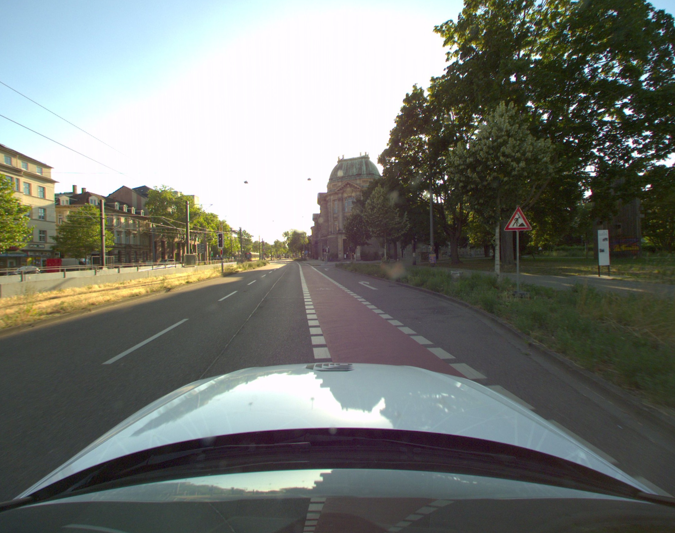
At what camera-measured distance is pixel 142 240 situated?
240ft

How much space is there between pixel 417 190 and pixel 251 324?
23978 millimetres

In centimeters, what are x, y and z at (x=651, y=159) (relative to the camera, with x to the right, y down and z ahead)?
(1571, -532, 1479)

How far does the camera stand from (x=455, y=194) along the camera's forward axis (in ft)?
37.4

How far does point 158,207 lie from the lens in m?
69.2

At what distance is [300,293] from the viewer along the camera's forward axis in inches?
460

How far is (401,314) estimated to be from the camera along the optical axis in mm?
7477

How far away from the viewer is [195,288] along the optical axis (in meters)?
13.7

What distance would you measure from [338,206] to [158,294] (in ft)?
205

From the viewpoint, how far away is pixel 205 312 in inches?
305

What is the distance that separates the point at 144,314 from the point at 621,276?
17.7 metres

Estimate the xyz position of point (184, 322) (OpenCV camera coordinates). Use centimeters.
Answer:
(-350, 127, 643)

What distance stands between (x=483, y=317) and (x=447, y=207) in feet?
69.7

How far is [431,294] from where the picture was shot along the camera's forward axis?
37.4 ft

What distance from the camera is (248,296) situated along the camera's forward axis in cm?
1098

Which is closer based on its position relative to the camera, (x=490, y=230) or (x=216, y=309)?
(x=216, y=309)

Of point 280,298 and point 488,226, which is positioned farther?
point 488,226

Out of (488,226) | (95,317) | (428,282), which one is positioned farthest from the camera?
(428,282)

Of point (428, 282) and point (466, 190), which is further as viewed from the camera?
point (428, 282)

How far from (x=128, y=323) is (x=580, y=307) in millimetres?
9993

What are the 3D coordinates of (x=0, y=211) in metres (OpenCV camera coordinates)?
(-33.75, -5.48, 26.88)

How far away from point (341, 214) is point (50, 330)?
218ft

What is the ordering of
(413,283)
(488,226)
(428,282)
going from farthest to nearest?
(413,283) → (428,282) → (488,226)
